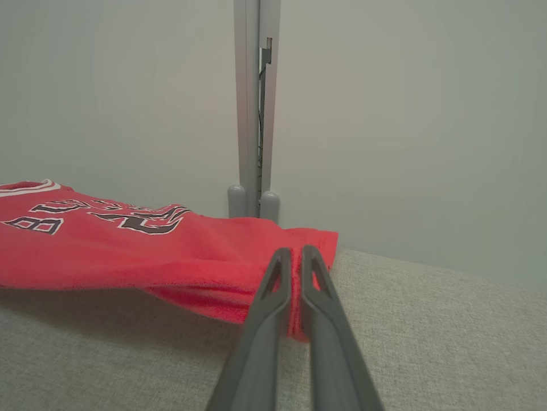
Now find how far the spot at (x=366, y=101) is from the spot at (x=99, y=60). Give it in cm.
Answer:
About 46.7 centimetres, straight-line.
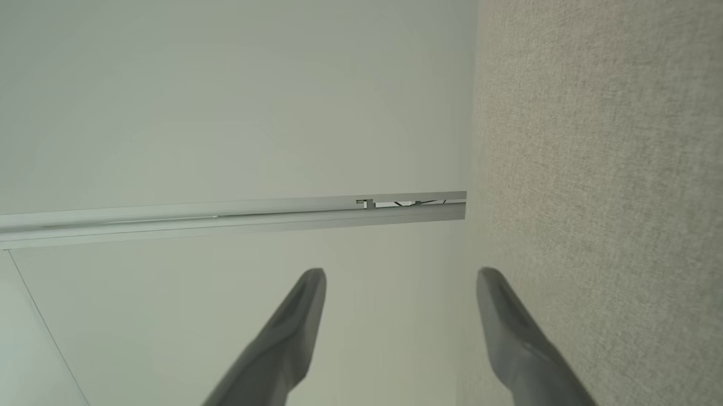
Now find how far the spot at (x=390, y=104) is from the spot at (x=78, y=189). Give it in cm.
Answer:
About 63.9 centimetres, straight-line.
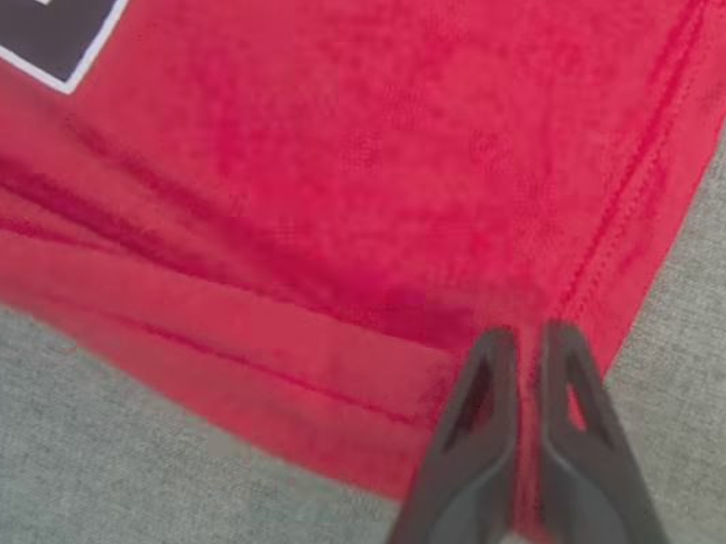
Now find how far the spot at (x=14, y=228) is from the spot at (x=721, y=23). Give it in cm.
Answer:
About 15.4 centimetres, straight-line.
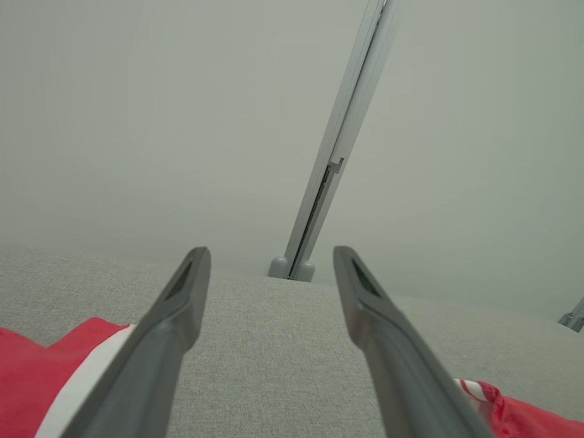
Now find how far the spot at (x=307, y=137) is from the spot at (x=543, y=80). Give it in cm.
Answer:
About 54.2 centimetres, straight-line.
